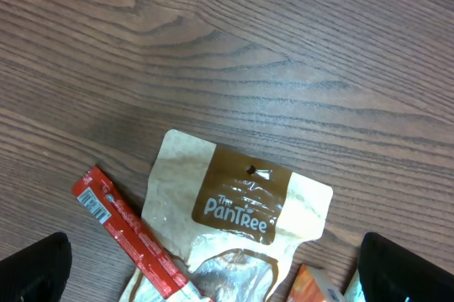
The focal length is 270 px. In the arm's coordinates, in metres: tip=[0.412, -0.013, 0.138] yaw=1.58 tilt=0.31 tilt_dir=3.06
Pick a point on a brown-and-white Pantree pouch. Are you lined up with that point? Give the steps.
Brown-and-white Pantree pouch: pixel (232, 210)
Spot straight below the gripper: (204, 169)
Error right in the image ≈ 0.022 m
Error up in the image ≈ -0.031 m
Image right, in the arm's axes = (cos(yaw), sin(yaw)) = (cos(1.58), sin(1.58)) = (-0.009, 1.000)
Image up, in the arm's axes = (-sin(yaw), cos(yaw)) = (-1.000, -0.009)
Move = error right * image right + error up * image up = 0.022 * (-0.009, 1.000) + (-0.031) * (-1.000, -0.009) = (0.031, 0.022) m
Goal = tip + move = (0.412, -0.013) + (0.031, 0.022) = (0.443, 0.009) m
Length of the move = sqrt(0.031^2 + 0.022^2) = 0.038 m
Lined up (within 0.02 m)? 0.038 >= 0.02, so no
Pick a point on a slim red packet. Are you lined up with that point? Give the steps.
Slim red packet: pixel (96, 193)
Spot straight below the gripper: (204, 169)
Error right in the image ≈ -0.092 m
Error up in the image ≈ -0.022 m
Image right, in the arm's axes = (cos(yaw), sin(yaw)) = (cos(1.58), sin(1.58)) = (-0.009, 1.000)
Image up, in the arm's axes = (-sin(yaw), cos(yaw)) = (-1.000, -0.009)
Move = error right * image right + error up * image up = -0.092 * (-0.009, 1.000) + (-0.022) * (-1.000, -0.009) = (0.023, -0.092) m
Goal = tip + move = (0.412, -0.013) + (0.023, -0.092) = (0.435, -0.105) m
Length of the move = sqrt(0.023^2 + (-0.092)^2) = 0.095 m
Lined up (within 0.02 m)? 0.095 >= 0.02, so no
